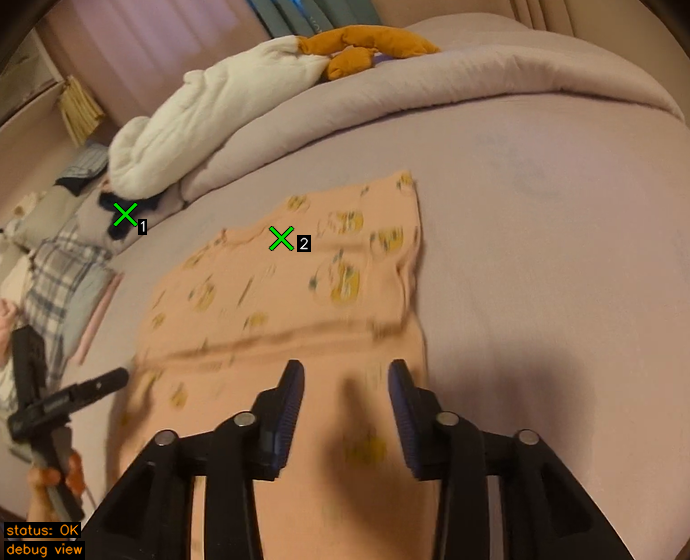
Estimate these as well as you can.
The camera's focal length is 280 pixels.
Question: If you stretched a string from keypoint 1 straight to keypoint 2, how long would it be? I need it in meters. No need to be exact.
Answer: The 3D distance between keypoint 1 and keypoint 2 comes to 0.59 metres.

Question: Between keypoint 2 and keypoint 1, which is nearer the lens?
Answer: The nearer to the camera, of keypoint 1 and keypoint 2, is keypoint 2.

